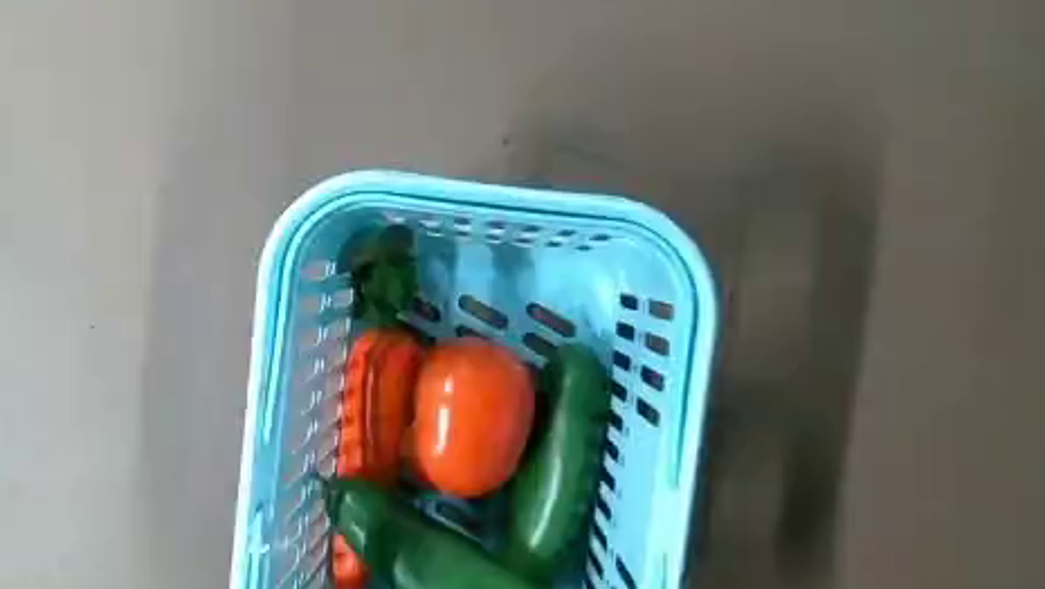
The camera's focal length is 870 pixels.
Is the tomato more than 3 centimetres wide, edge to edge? Yep
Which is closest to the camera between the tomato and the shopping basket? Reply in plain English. The shopping basket is closer to the camera.
